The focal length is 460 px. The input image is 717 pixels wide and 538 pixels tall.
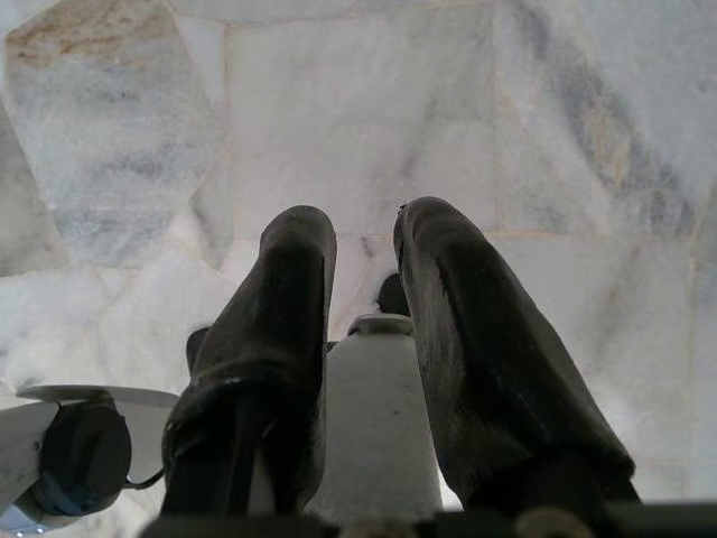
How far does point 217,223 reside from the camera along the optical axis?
68.4 centimetres

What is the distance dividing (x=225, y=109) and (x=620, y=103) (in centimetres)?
55.7

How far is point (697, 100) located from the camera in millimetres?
595

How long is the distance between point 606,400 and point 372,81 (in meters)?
0.557

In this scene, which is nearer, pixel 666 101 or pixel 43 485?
pixel 43 485

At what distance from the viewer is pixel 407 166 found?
644 millimetres

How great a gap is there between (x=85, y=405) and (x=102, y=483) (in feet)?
0.200

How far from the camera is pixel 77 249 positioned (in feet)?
2.364

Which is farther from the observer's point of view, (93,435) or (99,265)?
(99,265)

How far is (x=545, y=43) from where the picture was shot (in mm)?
615

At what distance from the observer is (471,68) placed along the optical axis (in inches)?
24.69

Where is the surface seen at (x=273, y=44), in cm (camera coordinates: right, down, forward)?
(-12.3, -32.3, 66.2)

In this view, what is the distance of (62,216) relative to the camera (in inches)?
28.45

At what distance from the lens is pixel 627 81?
0.604m

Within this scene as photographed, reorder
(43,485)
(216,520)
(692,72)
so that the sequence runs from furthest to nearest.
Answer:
(692,72) > (43,485) > (216,520)

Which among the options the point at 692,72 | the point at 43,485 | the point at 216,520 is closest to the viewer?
the point at 216,520

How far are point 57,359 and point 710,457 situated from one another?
3.220 feet

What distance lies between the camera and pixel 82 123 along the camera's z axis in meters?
0.712

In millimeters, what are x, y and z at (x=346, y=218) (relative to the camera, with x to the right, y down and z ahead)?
(-16, -67, 658)

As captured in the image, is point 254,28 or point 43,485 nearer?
point 43,485

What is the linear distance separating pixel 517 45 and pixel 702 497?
667 mm

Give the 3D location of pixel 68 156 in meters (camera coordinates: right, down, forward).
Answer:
(-0.460, -0.172, 0.717)

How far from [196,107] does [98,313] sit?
0.361 m
